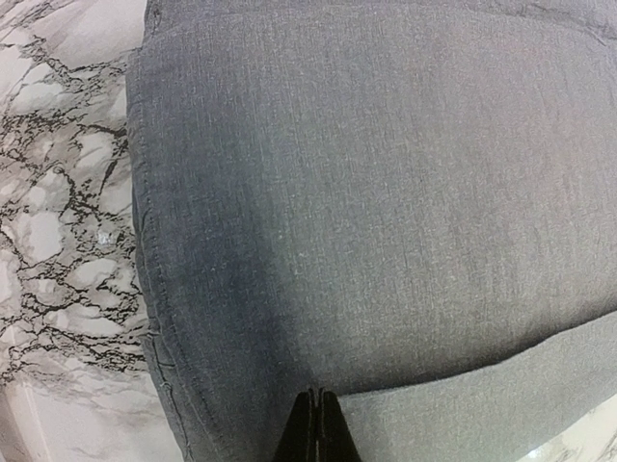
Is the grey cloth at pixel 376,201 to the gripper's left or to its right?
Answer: Right.
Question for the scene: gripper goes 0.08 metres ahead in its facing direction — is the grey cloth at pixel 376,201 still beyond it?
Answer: No.
